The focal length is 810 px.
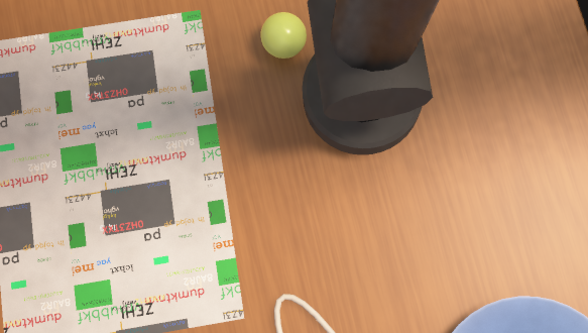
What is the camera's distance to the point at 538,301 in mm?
701

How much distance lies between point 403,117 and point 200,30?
0.217 m

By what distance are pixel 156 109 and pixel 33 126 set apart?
0.115 m

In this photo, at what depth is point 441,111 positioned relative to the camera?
0.756 meters

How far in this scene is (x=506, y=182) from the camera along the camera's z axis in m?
0.740

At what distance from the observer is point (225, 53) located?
30.56 inches

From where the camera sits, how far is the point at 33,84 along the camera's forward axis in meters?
0.777

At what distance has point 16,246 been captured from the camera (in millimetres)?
747

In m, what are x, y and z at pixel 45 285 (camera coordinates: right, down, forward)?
(-0.221, 0.106, 0.739)

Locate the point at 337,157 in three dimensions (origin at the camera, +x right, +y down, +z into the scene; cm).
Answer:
(4.1, -0.8, 75.1)

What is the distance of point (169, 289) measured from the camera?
733 millimetres

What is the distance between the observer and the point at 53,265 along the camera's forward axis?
74.2cm

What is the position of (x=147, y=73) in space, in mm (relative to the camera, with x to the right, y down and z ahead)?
(-139, -89, 775)

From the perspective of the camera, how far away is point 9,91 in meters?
0.777
